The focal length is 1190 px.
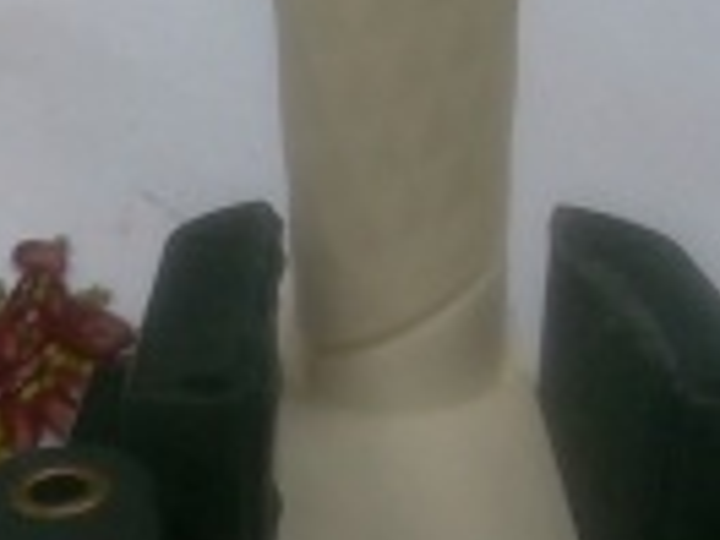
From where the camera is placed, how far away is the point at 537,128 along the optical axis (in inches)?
13.18

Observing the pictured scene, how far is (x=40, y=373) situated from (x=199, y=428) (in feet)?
0.610

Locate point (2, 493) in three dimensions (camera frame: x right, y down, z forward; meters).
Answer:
(-0.022, 0.014, 0.071)

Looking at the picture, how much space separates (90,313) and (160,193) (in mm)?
49

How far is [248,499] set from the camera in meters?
0.079

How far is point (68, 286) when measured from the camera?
277 millimetres

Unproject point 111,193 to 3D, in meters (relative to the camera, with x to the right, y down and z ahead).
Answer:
(-0.064, -0.020, 0.302)

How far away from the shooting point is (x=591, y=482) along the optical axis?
3.59 inches

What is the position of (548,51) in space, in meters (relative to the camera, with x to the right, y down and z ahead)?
(0.057, -0.066, 0.364)

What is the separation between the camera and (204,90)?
13.30 inches

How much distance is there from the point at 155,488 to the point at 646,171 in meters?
0.270

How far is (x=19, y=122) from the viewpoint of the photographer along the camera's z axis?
12.65 inches

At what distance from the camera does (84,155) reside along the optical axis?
31.4cm

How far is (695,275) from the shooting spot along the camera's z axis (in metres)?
0.095

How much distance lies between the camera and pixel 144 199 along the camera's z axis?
302 millimetres
